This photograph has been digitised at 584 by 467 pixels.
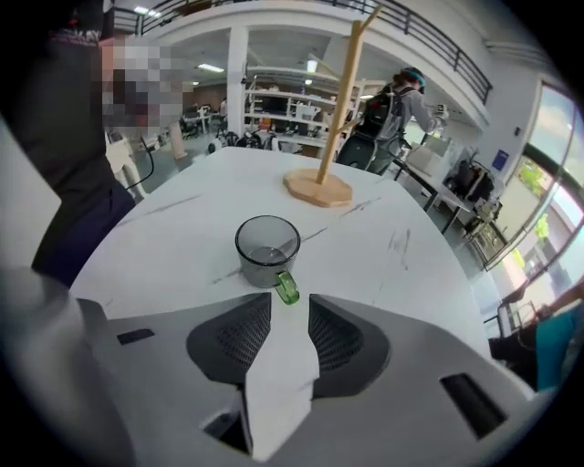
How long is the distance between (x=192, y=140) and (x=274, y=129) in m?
2.60

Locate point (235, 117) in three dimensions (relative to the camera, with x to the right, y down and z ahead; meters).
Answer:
(-0.907, -1.910, 1.885)

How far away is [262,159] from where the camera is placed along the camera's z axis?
397 millimetres

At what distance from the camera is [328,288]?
0.485ft

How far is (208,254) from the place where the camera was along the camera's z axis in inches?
6.15

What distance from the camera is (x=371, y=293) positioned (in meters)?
0.15

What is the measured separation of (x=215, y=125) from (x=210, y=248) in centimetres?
476.0

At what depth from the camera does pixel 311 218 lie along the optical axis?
22.9 cm

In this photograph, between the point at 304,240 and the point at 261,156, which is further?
the point at 261,156

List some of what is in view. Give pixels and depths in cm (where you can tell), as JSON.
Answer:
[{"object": "desk", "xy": [173, 228], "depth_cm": 17.2}, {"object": "glass cup", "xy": [267, 245]}]

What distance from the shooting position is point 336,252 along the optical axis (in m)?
0.19

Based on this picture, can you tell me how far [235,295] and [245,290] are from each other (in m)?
0.01

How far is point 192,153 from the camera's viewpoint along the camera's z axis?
2.48 meters

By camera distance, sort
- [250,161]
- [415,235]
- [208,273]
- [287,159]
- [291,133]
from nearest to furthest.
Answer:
1. [208,273]
2. [415,235]
3. [250,161]
4. [287,159]
5. [291,133]

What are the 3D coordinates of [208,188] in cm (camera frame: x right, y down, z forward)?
(-16.4, -8.3, 25.2)

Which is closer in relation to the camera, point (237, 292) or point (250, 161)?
point (237, 292)

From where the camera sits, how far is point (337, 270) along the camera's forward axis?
166mm

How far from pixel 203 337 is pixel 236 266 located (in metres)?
0.11
